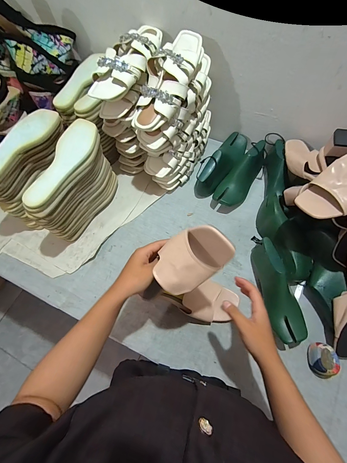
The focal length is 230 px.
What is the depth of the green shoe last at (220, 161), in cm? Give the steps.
Edge pixels: (243, 134), (194, 194)
Physical size ~ 23.6 cm
Size in pixels = sqrt((243 - 194)**2 + (194 - 134)**2) = 77 px
Depth = focal length * physical size / size in pixels = 230 * 23.6 / 77 = 70.5 cm
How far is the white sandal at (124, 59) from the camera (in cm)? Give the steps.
Edge pixels: (154, 27), (94, 98)
Physical size ~ 21.6 cm
Size in pixels = sqrt((154 - 94)**2 + (98 - 27)**2) = 93 px
Depth = focal length * physical size / size in pixels = 230 * 21.6 / 93 = 53.4 cm
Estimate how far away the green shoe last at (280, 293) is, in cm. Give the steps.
Edge pixels: (253, 236), (293, 347)
Physical size ~ 27.8 cm
Size in pixels = sqrt((293 - 253)**2 + (347 - 236)**2) = 118 px
Depth = focal length * physical size / size in pixels = 230 * 27.8 / 118 = 54.2 cm
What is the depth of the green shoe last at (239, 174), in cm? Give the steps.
Edge pixels: (265, 141), (216, 202)
Physical size ~ 22.9 cm
Size in pixels = sqrt((265 - 216)**2 + (202 - 141)**2) = 78 px
Depth = focal length * physical size / size in pixels = 230 * 22.9 / 78 = 67.5 cm
